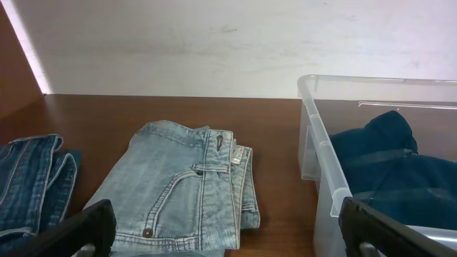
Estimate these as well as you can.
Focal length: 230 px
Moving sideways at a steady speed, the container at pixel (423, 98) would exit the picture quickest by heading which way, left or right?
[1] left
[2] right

[2] right

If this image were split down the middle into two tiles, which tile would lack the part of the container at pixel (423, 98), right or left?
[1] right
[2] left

[2] left

